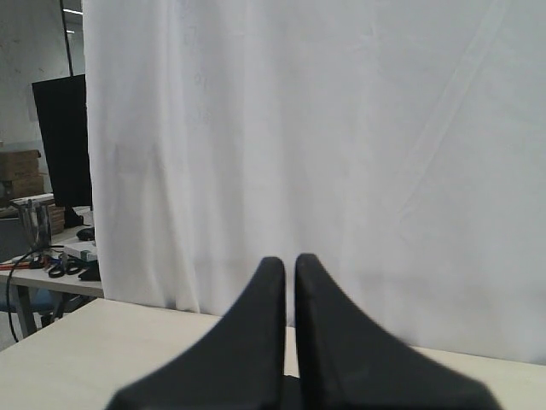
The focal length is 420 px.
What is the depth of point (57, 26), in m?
4.726
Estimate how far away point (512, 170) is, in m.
0.652
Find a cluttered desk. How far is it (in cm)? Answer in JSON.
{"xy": [60, 260], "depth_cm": 128.4}
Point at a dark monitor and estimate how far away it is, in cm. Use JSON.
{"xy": [62, 137], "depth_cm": 138.6}
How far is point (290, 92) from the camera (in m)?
0.776
